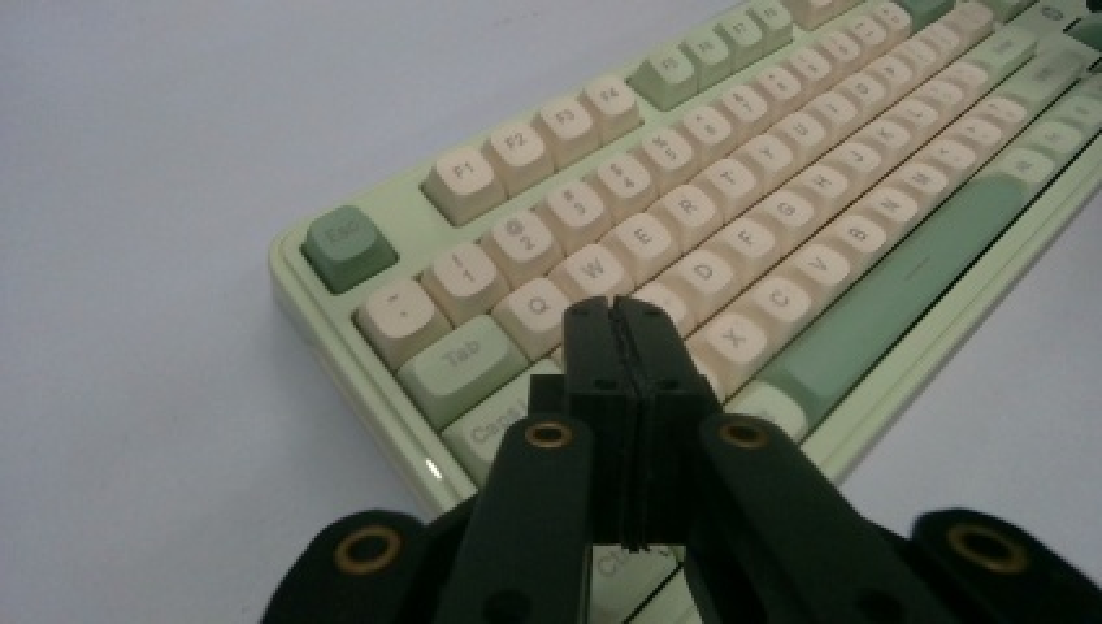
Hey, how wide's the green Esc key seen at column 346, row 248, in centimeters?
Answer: 1.8 centimeters
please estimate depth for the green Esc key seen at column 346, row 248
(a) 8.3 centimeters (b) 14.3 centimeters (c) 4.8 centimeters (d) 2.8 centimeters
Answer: b
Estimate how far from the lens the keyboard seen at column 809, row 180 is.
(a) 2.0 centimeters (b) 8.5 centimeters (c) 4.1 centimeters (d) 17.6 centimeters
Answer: d
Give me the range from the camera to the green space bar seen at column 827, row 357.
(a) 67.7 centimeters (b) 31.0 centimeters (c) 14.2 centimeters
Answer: c
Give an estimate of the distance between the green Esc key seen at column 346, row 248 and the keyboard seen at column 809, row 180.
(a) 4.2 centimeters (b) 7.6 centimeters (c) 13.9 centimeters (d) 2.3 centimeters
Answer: c
